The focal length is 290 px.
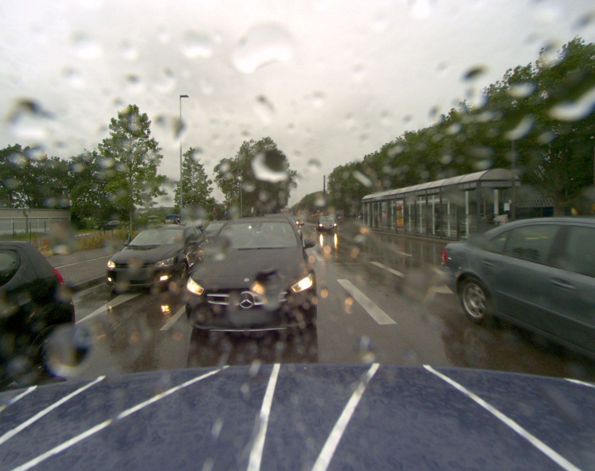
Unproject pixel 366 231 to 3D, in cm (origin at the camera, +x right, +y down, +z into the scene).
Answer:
(580, -36, 2560)

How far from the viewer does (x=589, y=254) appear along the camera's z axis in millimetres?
2832

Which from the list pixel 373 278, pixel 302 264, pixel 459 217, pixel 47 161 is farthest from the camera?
pixel 47 161

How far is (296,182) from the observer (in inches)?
2499

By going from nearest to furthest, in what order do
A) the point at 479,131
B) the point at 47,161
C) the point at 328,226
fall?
1. the point at 328,226
2. the point at 479,131
3. the point at 47,161

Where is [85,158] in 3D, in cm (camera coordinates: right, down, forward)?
(-4215, -1524, 5421)

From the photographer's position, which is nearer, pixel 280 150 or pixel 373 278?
pixel 373 278

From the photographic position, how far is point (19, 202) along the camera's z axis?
204 feet

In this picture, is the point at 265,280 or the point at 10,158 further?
the point at 10,158

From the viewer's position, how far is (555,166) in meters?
36.0

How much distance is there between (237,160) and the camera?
63197 mm

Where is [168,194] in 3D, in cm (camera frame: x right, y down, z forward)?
(-928, -289, 2011)

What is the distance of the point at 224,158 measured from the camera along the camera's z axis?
57687 millimetres

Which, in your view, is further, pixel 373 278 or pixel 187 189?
pixel 187 189

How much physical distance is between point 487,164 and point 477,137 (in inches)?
424

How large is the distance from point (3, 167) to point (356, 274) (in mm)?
69908

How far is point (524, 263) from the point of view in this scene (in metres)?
3.42

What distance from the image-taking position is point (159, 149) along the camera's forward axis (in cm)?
1852

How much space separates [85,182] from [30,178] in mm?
12537

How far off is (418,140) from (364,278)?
57.8 metres

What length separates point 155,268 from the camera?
593 cm

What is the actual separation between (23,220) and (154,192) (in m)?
40.5

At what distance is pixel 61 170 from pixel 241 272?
6786 cm
